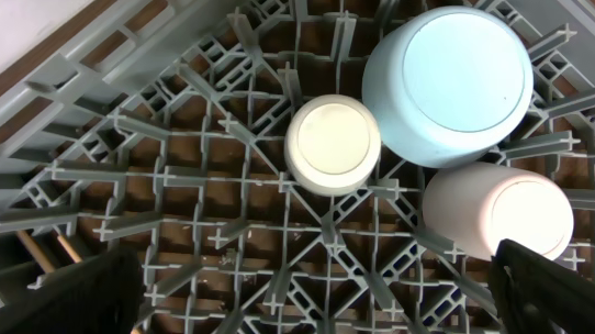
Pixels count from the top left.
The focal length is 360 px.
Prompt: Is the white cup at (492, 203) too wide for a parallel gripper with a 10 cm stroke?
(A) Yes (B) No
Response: (B) No

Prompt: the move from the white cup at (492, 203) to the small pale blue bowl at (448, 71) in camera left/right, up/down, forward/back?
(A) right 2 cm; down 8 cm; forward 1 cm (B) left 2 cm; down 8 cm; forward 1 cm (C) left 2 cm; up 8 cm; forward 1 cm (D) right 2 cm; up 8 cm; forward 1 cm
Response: (C) left 2 cm; up 8 cm; forward 1 cm

